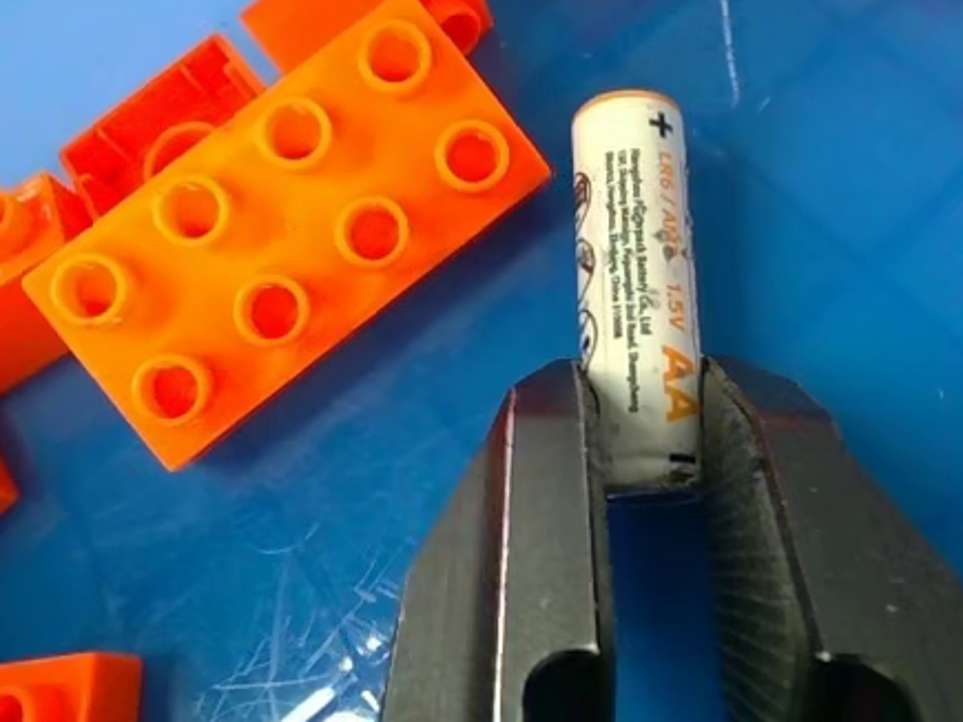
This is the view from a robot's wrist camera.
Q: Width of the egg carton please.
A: Not in this picture
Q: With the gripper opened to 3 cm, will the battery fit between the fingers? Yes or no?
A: Yes
